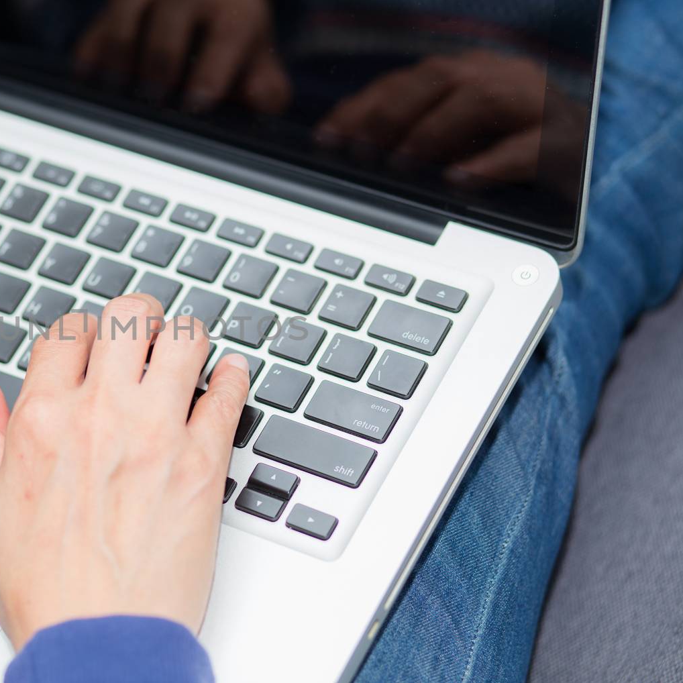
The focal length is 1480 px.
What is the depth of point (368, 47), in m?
0.567
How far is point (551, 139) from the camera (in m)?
0.548
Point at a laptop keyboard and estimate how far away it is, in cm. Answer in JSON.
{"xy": [158, 251], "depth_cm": 58.6}
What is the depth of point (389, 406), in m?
0.534
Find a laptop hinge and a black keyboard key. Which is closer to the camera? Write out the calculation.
Laptop hinge: pixel (176, 149), depth ≈ 62.3 cm
Black keyboard key: pixel (314, 451), depth ≈ 52.8 cm
Comparison: 52.8 < 62.3
Closer: black keyboard key
